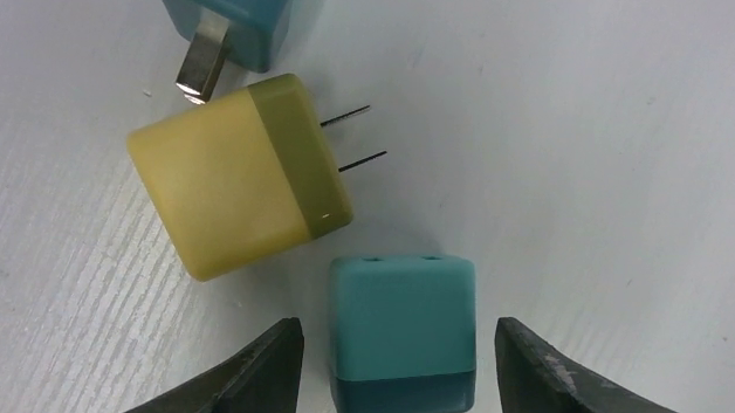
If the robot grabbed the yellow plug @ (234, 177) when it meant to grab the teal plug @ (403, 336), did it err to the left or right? Left.
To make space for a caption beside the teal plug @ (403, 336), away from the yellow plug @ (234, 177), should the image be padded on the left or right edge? Right.
